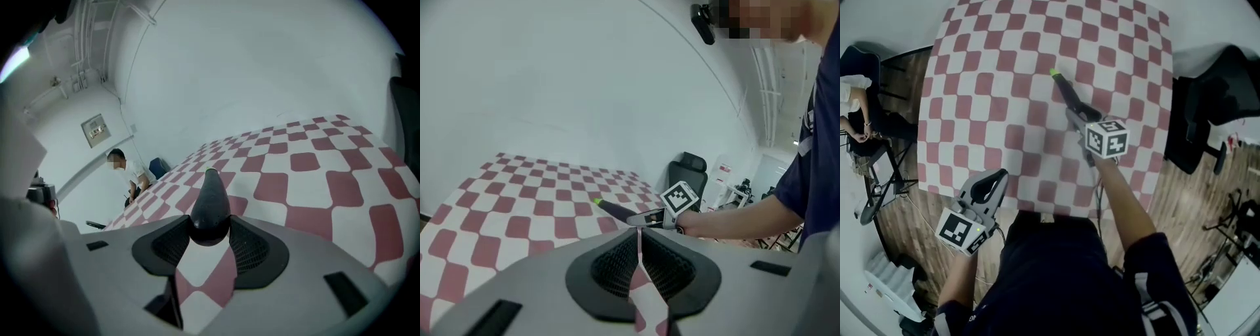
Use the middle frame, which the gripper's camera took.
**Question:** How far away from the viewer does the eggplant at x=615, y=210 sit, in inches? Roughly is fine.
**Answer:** Approx. 15in

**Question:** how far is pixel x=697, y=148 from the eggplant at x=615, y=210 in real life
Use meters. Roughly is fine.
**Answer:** Approx. 1.13m

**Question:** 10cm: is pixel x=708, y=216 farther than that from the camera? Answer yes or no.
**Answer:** Yes

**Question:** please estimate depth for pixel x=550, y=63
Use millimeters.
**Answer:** Approx. 466mm

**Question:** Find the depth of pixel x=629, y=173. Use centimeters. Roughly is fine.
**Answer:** Approx. 95cm

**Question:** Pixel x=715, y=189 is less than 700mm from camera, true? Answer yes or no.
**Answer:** No

